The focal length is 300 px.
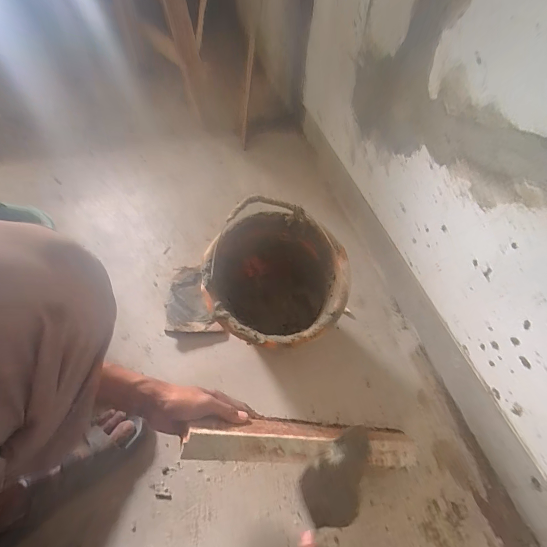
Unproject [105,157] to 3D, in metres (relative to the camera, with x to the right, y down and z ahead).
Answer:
(-0.586, -0.406, 1.044)

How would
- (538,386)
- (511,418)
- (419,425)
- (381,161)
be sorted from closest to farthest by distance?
1. (538,386)
2. (511,418)
3. (419,425)
4. (381,161)

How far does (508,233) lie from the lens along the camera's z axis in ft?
1.257

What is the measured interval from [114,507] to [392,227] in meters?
0.691

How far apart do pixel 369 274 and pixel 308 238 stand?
227mm

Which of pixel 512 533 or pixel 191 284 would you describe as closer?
pixel 512 533

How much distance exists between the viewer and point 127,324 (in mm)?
636

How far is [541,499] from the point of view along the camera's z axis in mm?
407

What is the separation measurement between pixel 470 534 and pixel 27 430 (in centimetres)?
58.7

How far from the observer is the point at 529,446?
0.415 meters

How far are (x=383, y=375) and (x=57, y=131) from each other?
1.233 metres

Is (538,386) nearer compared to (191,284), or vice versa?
(538,386)

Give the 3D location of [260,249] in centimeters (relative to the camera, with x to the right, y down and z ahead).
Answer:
(-2.7, -4.9, 61.7)

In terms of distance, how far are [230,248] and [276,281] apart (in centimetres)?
12.6

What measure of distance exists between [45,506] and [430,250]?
722 millimetres

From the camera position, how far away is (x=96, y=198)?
2.935 feet

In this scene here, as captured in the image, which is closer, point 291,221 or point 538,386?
point 538,386

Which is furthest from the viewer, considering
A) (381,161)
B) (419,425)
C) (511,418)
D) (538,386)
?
(381,161)

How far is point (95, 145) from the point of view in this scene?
1.024 metres

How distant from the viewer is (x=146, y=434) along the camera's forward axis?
0.496 metres

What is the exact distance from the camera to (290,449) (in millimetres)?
404

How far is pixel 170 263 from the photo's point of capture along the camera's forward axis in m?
0.741

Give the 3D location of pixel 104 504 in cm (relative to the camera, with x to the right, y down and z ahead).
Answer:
(-25.2, 34.5, 44.6)
